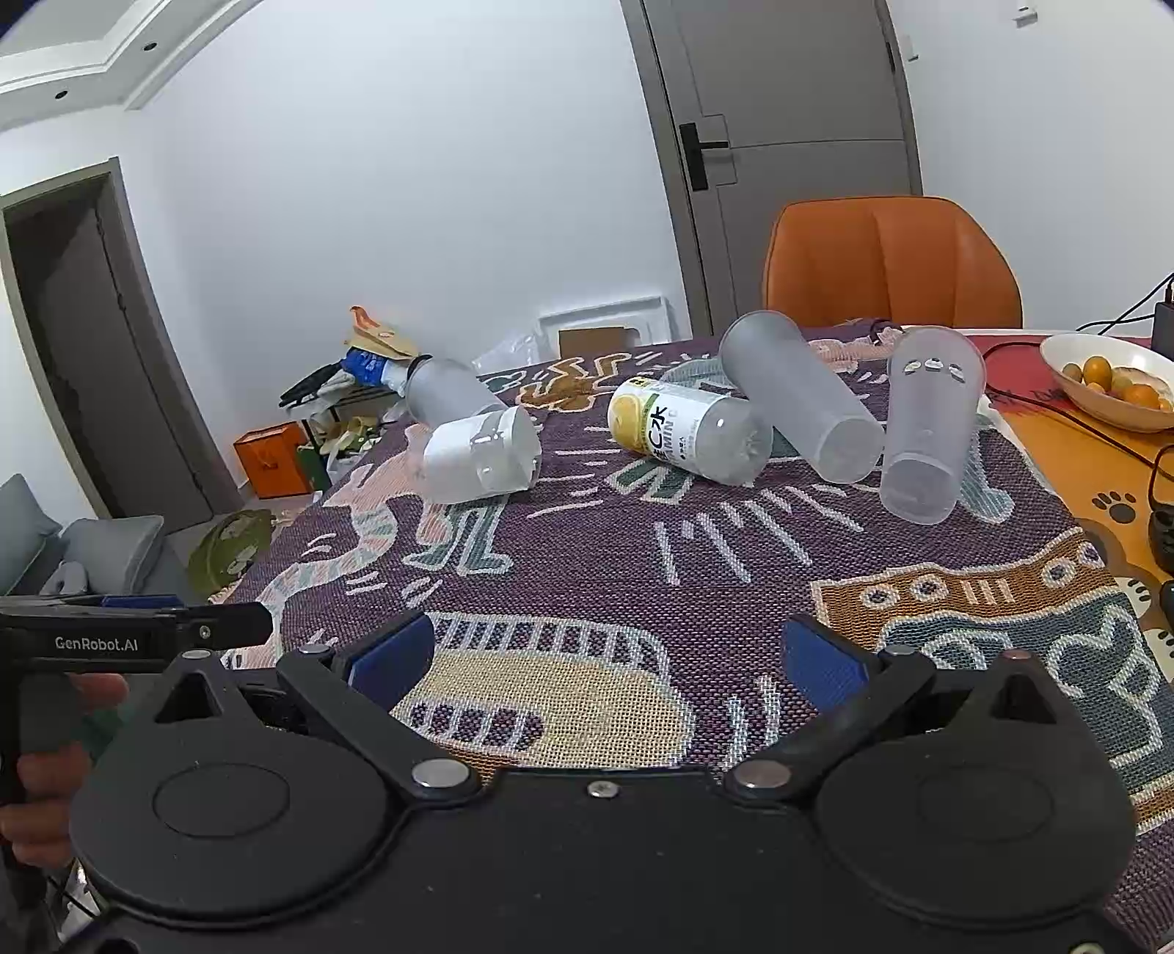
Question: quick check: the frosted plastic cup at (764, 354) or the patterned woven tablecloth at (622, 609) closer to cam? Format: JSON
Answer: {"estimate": "patterned woven tablecloth"}

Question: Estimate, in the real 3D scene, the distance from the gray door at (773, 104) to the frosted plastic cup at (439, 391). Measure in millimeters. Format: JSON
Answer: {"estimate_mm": 1557}

